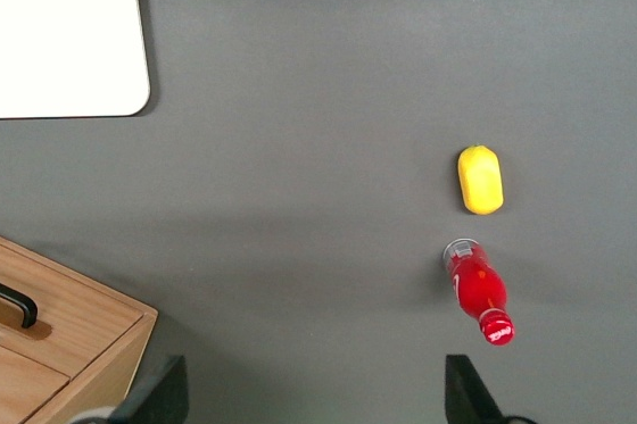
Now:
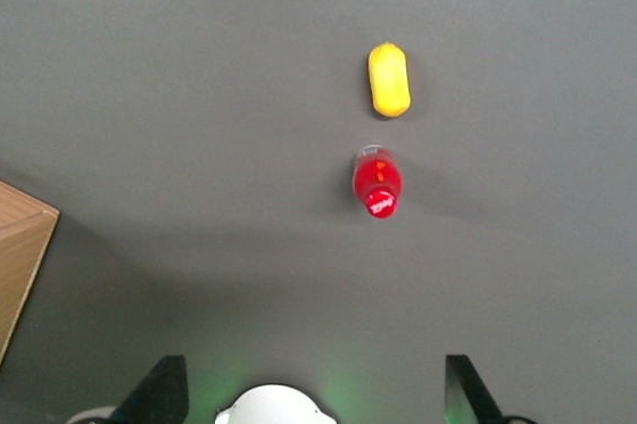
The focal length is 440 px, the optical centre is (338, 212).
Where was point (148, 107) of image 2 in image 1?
[240, 213]
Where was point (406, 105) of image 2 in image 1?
[499, 204]
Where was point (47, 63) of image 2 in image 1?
[145, 177]
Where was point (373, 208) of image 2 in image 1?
[491, 336]
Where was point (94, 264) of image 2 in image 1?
[191, 357]
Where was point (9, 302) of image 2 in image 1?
[116, 400]
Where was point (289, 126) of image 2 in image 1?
[378, 224]
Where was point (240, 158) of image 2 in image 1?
[330, 256]
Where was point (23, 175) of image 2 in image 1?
[124, 279]
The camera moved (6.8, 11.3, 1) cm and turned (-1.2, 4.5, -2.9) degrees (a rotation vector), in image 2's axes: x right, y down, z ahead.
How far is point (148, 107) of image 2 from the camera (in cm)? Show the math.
In image 1: (240, 213)
Lens distortion: small
With the camera's turn undone = (240, 213) rotated by (1.2, -4.5, 2.9) degrees = (203, 198)
Disparity in y = 198 - 107 = 91 px
Pixels from centre = 198 - 212 = -14 px
Depth = (focal length · move down - pixels from centre · move ahead) / disparity = (440 · 11.3 - (-14) · 1) / 91 = (4972 - (-14)) / 91 = 4986 / 91 = 54.8 cm
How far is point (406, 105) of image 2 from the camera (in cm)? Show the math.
In image 1: (499, 204)
Lens distortion: small
With the camera's turn undone = (499, 204) rotated by (1.2, -4.5, 2.9) degrees = (461, 202)
Disparity in y = 202 - 105 = 97 px
Pixels from centre = 202 - 212 = -10 px
Depth = (focal length · move down - pixels from centre · move ahead) / disparity = (440 · 11.3 - (-10) · 1) / 97 = (4972 - (-10)) / 97 = 4982 / 97 = 51.4 cm
